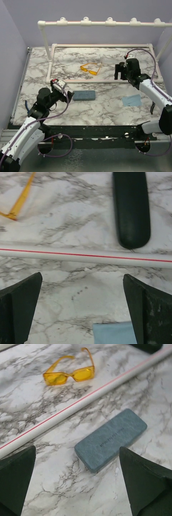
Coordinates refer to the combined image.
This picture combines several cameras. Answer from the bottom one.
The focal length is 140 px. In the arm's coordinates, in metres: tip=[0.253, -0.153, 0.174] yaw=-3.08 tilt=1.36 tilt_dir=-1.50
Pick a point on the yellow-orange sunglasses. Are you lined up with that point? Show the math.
Yellow-orange sunglasses: at (70, 374)
Spot straight below the gripper: (85, 477)
Offset right in the image ~ -0.037 m
Offset up in the image ~ 0.271 m
Image right, in the arm's axes = (cos(yaw), sin(yaw)) = (cos(-3.08), sin(-3.08)) = (-0.998, -0.062)
Image up, in the arm's axes = (-sin(yaw), cos(yaw)) = (0.062, -0.998)
Move = offset right * image right + offset up * image up = -0.037 * (-0.998, -0.062) + 0.271 * (0.062, -0.998) = (0.054, -0.268) m
Target = tip + move = (0.253, -0.153) + (0.054, -0.268) = (0.307, -0.421) m
Distance to move = sqrt(0.054**2 + (-0.268)**2) = 0.273 m
Lined up (within 0.02 m)? 0.273 >= 0.02, so no
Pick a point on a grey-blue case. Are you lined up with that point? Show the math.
Grey-blue case: at (111, 438)
Spot straight below the gripper: (85, 477)
Offset right in the image ~ 0.057 m
Offset up in the image ~ 0.074 m
Image right, in the arm's axes = (cos(yaw), sin(yaw)) = (cos(-3.08), sin(-3.08)) = (-0.998, -0.062)
Image up, in the arm's axes = (-sin(yaw), cos(yaw)) = (0.062, -0.998)
Move = offset right * image right + offset up * image up = 0.057 * (-0.998, -0.062) + 0.074 * (0.062, -0.998) = (-0.052, -0.077) m
Target = tip + move = (0.253, -0.153) + (-0.052, -0.077) = (0.201, -0.230) m
Distance to move = sqrt((-0.052)**2 + (-0.077)**2) = 0.093 m
Lined up (within 0.02 m)? 0.093 >= 0.02, so no
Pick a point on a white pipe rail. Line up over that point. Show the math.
White pipe rail: at (75, 406)
Spot straight below the gripper: (85, 477)
Offset right in the image ~ -0.021 m
Offset up in the image ~ 0.165 m
Image right, in the arm's axes = (cos(yaw), sin(yaw)) = (cos(-3.08), sin(-3.08)) = (-0.998, -0.062)
Image up, in the arm's axes = (-sin(yaw), cos(yaw)) = (0.062, -0.998)
Move = offset right * image right + offset up * image up = -0.021 * (-0.998, -0.062) + 0.165 * (0.062, -0.998) = (0.031, -0.163) m
Target = tip + move = (0.253, -0.153) + (0.031, -0.163) = (0.284, -0.316) m
Distance to move = sqrt(0.031**2 + (-0.163)**2) = 0.166 m
Lined up before the move (within 0.02 m)? 0.166 >= 0.02, so no
